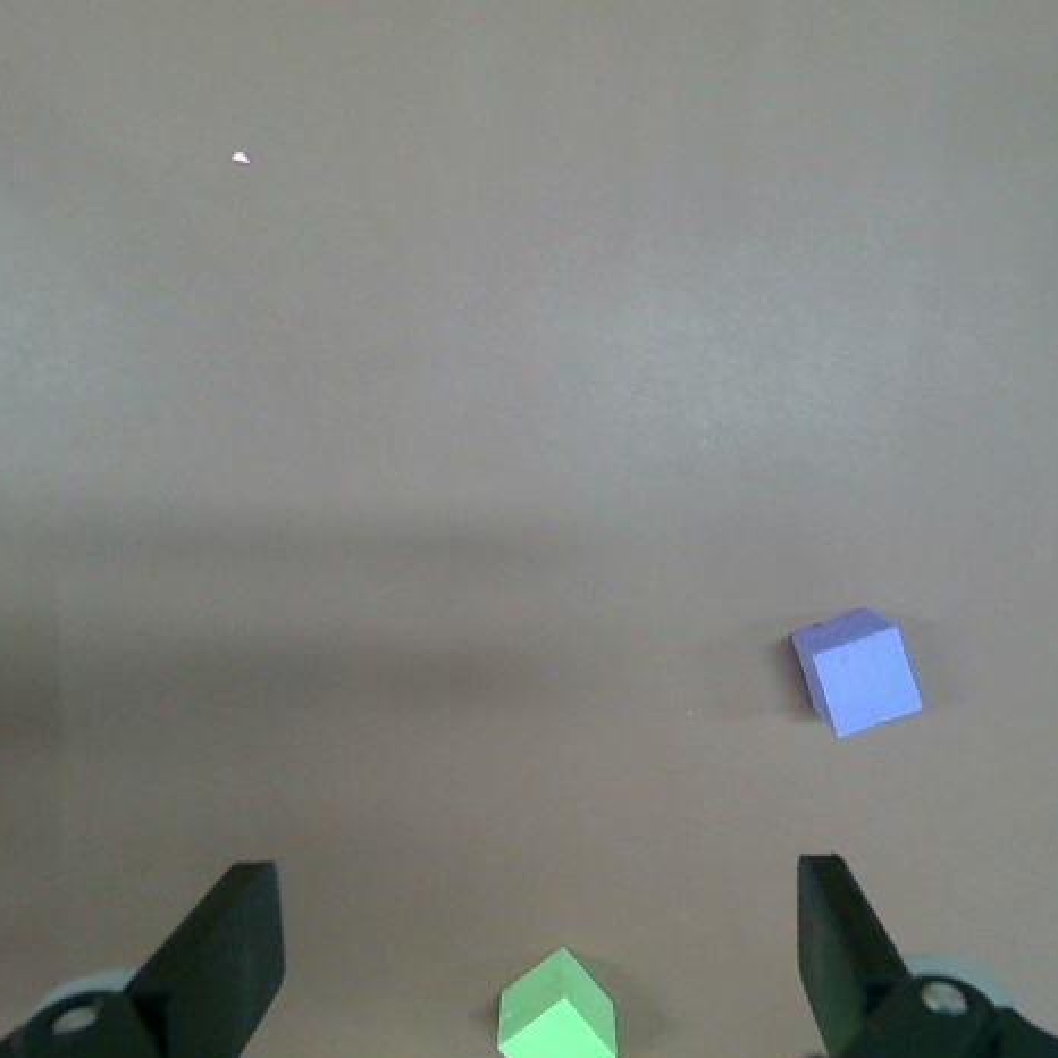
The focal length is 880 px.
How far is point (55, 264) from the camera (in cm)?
57.7
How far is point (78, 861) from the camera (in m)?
0.63
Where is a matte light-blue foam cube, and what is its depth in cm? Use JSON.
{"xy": [854, 657], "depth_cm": 56.3}
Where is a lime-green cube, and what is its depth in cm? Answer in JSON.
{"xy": [557, 1015], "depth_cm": 59.5}
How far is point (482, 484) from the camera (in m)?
0.60
